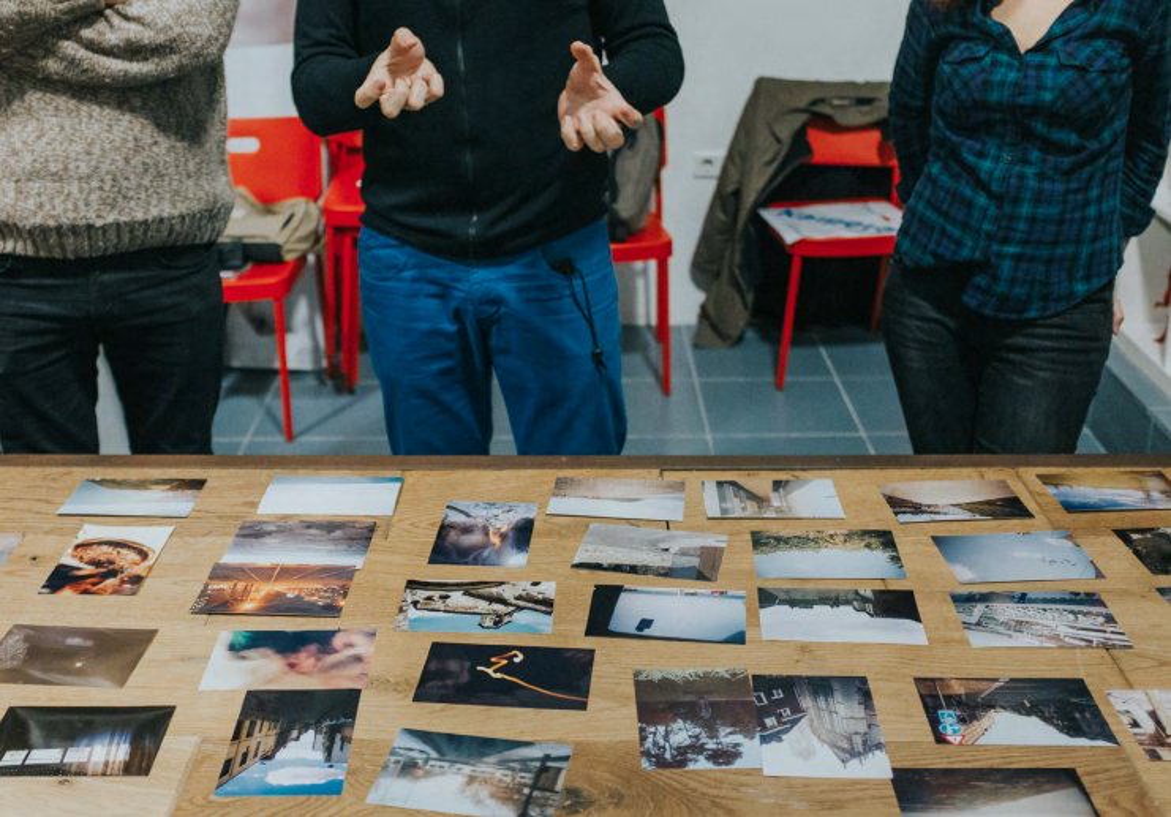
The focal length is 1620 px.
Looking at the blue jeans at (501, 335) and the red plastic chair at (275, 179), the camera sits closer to the blue jeans.
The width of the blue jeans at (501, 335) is 0.44 m.
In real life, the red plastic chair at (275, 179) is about 0.84 m long.
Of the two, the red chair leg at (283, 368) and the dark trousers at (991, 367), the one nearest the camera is the dark trousers.
